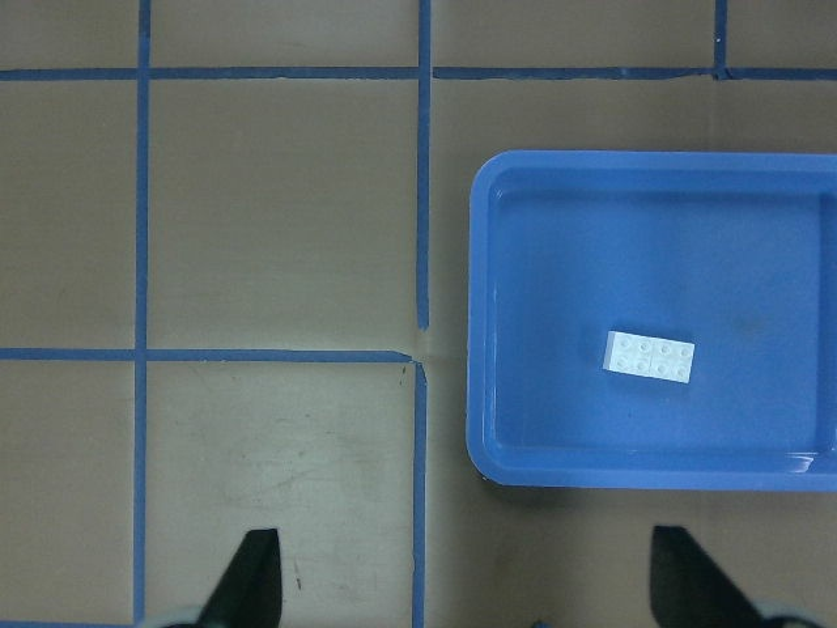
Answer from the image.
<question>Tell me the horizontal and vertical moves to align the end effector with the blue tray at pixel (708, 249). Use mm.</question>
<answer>Centering the claw on the blue tray at pixel (708, 249) means moving it 223 mm right and 74 mm up.</answer>
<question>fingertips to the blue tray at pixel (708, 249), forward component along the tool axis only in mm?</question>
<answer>The remaining forward travel before the fingers are even with the blue tray at pixel (708, 249) is 357 mm.</answer>
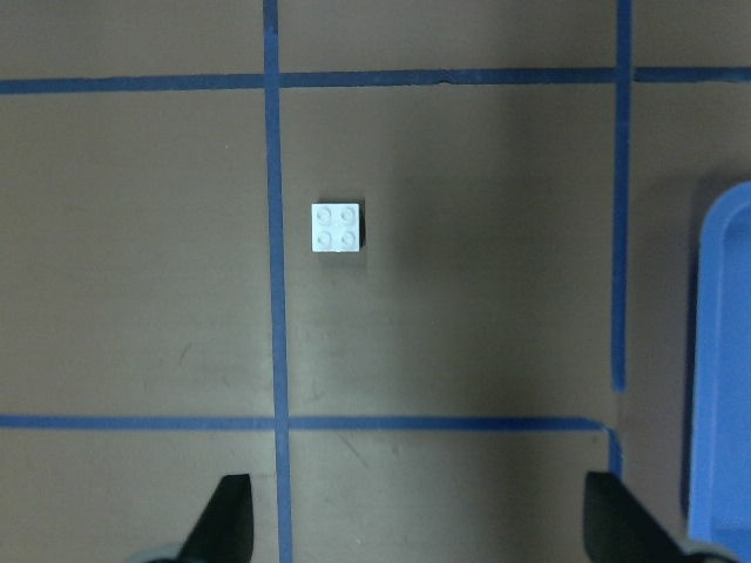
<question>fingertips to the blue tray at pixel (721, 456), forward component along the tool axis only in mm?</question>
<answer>The remaining forward travel before the fingers are even with the blue tray at pixel (721, 456) is 219 mm.</answer>
